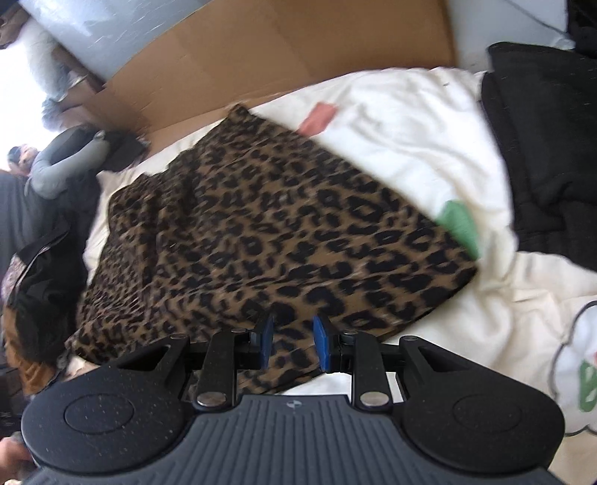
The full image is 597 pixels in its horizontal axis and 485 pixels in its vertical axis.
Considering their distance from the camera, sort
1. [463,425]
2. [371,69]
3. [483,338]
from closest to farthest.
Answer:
[463,425]
[483,338]
[371,69]

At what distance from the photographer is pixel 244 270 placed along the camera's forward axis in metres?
0.302

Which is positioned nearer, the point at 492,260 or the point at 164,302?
the point at 492,260

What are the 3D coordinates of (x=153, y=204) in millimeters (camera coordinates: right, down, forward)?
(-245, -85, 435)

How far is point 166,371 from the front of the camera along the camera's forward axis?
6.9 centimetres

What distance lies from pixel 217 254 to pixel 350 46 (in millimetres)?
365

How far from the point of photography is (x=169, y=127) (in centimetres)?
66.1

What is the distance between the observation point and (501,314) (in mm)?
169

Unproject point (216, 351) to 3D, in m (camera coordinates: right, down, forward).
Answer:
(-0.025, 0.032, 0.084)

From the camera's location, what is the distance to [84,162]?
571 millimetres

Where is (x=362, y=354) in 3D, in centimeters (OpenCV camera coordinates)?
(2.2, 3.3, 8.5)

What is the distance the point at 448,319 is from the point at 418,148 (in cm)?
18.4

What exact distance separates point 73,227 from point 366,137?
27.29 inches

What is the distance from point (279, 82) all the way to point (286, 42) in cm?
9.5

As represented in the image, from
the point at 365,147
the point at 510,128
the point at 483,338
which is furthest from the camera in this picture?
the point at 365,147

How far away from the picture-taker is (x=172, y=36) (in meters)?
0.376

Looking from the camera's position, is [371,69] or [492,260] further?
[371,69]

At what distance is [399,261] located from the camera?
0.222 m

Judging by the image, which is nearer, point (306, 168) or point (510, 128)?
point (510, 128)

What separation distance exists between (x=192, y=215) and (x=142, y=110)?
1.711 feet

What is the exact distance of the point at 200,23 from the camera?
340 mm

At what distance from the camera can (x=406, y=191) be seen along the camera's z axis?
0.249m

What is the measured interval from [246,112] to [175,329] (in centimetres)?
32.7
